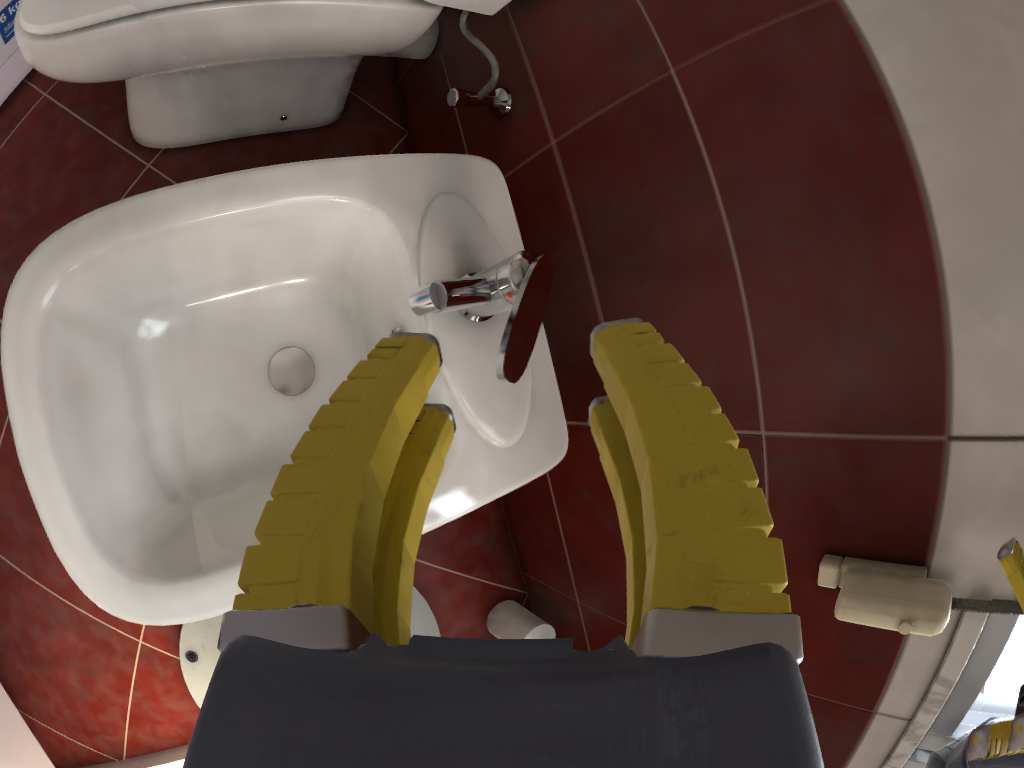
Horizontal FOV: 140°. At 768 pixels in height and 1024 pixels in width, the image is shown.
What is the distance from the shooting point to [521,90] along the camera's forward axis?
0.505 m

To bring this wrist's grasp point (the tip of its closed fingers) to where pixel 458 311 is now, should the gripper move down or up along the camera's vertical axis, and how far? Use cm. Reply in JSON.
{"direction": "up", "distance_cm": 7.5}

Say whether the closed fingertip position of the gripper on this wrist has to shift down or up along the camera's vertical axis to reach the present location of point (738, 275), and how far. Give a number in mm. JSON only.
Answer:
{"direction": "up", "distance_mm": 109}

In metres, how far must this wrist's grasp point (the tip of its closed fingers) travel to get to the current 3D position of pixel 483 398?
0.287

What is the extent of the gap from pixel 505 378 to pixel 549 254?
122 mm

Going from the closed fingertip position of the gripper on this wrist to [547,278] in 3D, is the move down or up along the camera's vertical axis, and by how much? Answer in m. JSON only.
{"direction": "up", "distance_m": 0.087}

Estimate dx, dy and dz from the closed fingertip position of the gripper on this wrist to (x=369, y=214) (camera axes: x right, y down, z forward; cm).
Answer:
(-14.5, -17.1, 23.3)

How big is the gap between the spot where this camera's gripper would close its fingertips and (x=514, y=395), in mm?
307

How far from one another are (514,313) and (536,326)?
0.79 inches

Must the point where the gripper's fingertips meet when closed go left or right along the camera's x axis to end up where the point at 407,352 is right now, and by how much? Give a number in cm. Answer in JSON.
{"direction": "left", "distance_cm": 3.5}

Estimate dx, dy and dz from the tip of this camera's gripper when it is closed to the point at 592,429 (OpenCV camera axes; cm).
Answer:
(2.8, 1.5, 0.5)

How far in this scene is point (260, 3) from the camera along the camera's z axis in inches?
10.66

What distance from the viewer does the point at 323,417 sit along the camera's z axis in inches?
4.00

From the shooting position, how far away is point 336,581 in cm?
6.3

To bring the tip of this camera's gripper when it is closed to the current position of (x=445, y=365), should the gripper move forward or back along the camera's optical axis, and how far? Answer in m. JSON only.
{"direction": "forward", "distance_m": 0.262}

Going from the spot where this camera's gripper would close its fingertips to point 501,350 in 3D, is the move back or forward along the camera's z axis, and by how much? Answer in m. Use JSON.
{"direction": "forward", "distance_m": 0.147}

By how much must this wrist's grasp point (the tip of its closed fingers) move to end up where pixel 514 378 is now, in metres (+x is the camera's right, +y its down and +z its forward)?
(0.000, -0.005, 0.143)

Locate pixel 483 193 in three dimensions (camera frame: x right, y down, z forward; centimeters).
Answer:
(-3.2, -21.7, 44.3)

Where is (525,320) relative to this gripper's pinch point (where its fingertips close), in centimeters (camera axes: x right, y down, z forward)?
(0.8, -4.8, 16.0)
